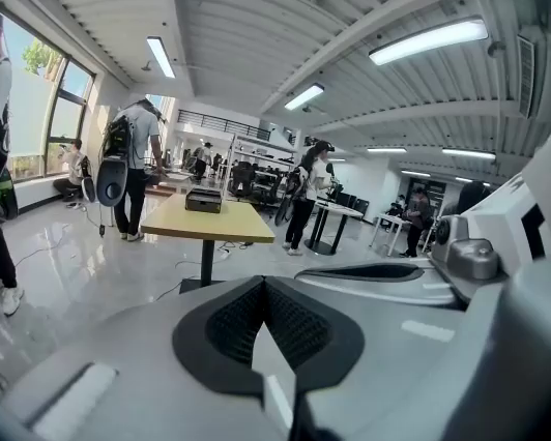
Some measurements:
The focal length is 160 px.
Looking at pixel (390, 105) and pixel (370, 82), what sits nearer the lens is pixel (370, 82).
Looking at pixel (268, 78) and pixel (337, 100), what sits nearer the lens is pixel (268, 78).
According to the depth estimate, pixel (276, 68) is 33.3 feet from the camera.
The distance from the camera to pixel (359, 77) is 29.3 feet.
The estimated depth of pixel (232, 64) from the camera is 32.3 feet.
